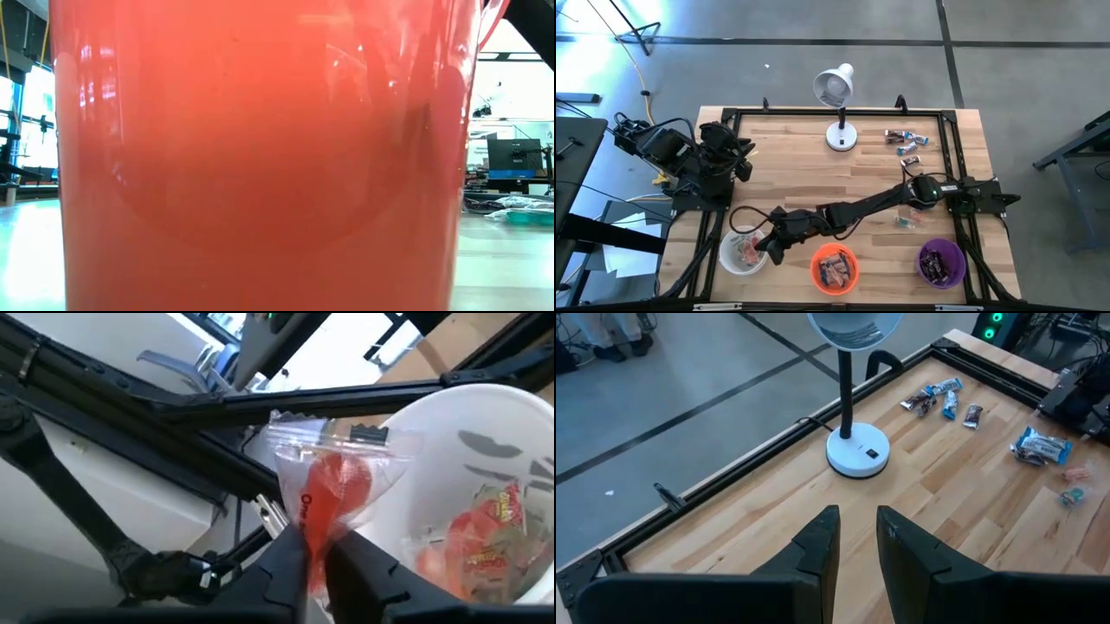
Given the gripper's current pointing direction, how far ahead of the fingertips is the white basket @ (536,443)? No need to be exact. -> 9 cm
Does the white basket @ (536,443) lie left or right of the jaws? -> right
